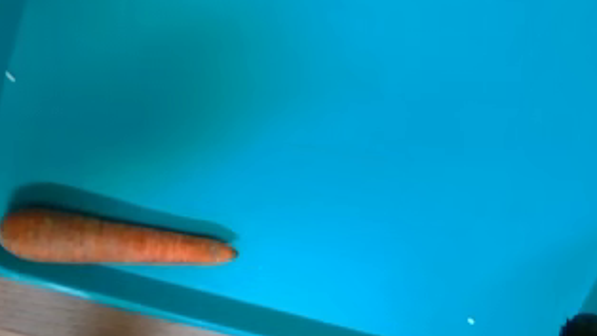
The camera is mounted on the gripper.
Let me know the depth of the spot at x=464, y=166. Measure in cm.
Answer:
37.6 centimetres
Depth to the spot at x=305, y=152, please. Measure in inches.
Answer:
14.0 inches
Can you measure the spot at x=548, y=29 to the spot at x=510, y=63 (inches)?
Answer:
1.1 inches
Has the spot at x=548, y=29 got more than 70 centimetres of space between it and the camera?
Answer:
no
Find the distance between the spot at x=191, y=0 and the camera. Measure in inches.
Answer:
12.4 inches
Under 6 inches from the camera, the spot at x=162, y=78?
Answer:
no
